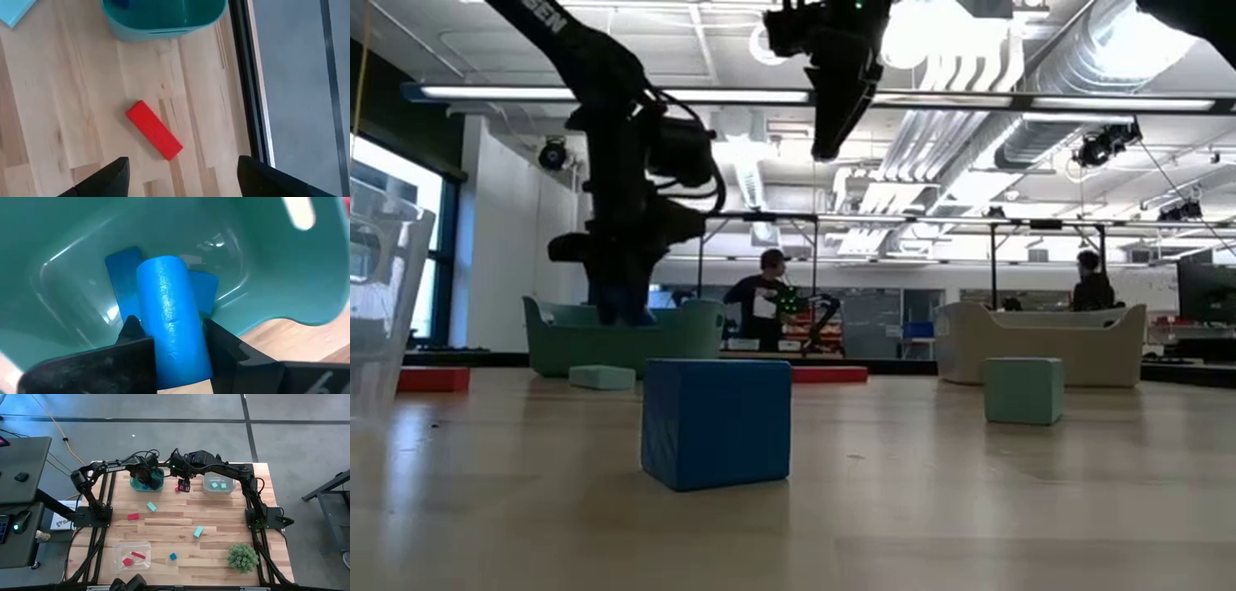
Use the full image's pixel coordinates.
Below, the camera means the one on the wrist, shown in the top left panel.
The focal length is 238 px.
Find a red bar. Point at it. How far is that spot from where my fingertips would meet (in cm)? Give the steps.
Where the fingertips would meet: at (186, 165), depth: about 10.9 cm
Red bar: at (153, 130), depth: about 32.6 cm
Forward = object depth - fingertip depth = 32.6 - 10.9 = 21.7 cm
Right of the fingertips: about -2.4 cm
Down from the fingertips: about -1.2 cm
Straight-line distance = sqrt(forward^2 + right^2 + down^2) = sqrt(21.7^2 + (-2.4)^2 + (-1.2)^2) = 21.9 cm
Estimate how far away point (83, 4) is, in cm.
30.6
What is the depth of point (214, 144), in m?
0.371
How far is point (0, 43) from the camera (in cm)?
28.0
